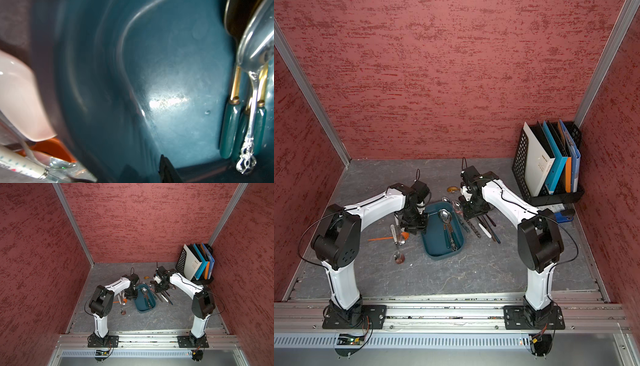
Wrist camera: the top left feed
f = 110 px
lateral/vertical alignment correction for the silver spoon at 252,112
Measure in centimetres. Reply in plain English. Move 10.9 centimeters to the right and 2.7 centimeters up to align with the silver spoon at 252,112.
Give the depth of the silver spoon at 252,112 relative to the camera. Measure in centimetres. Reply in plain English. Looks like 11.0 centimeters.
